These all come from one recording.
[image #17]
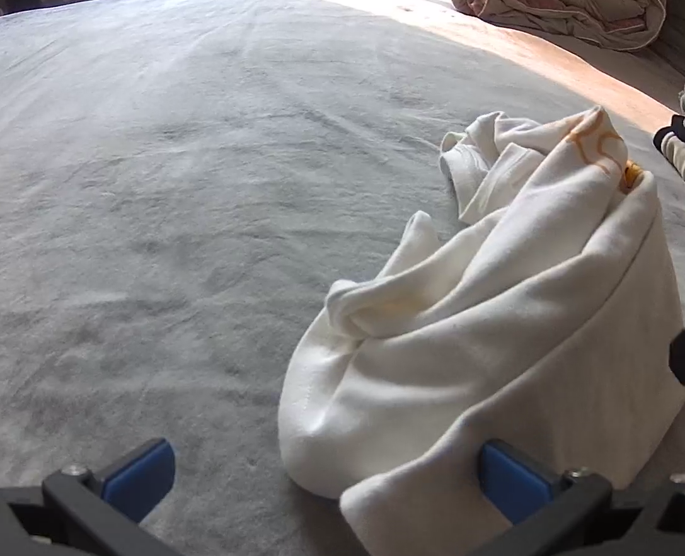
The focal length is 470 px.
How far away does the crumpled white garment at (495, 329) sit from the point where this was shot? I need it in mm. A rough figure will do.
156 millimeters
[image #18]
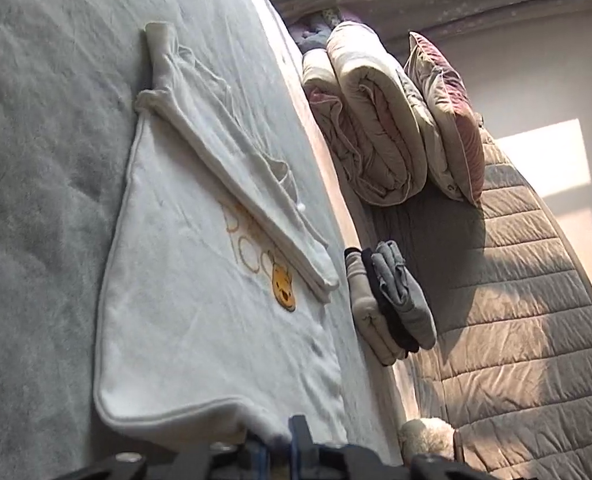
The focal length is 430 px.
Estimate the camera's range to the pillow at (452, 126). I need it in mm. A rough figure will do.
1251 millimeters
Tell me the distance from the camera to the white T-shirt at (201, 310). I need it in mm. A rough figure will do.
259 millimeters
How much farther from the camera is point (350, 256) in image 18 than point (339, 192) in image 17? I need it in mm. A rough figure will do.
494 millimeters
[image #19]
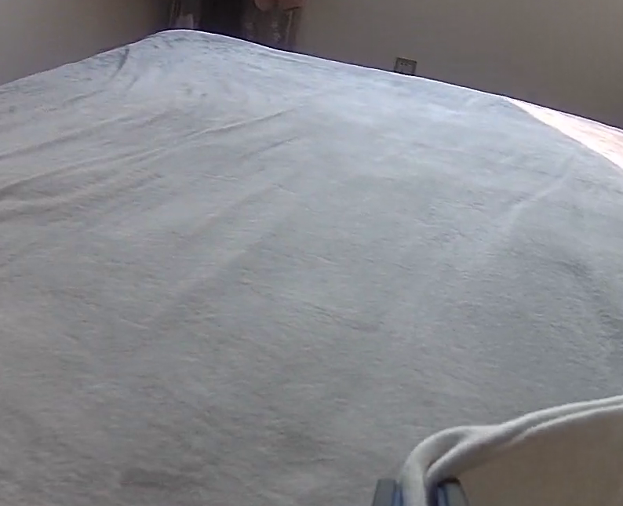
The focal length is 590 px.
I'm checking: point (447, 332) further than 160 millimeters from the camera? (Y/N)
Y
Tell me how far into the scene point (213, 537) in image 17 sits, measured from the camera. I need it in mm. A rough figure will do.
158 millimeters
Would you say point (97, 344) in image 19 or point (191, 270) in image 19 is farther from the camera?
point (191, 270) in image 19
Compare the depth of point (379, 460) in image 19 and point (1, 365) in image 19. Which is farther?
point (1, 365) in image 19
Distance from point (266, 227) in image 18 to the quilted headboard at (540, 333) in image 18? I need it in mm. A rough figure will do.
1033 millimeters
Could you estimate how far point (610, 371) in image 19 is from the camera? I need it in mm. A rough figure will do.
367 millimeters
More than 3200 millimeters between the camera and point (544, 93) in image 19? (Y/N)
N
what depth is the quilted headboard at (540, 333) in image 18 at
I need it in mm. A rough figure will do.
1093 millimeters
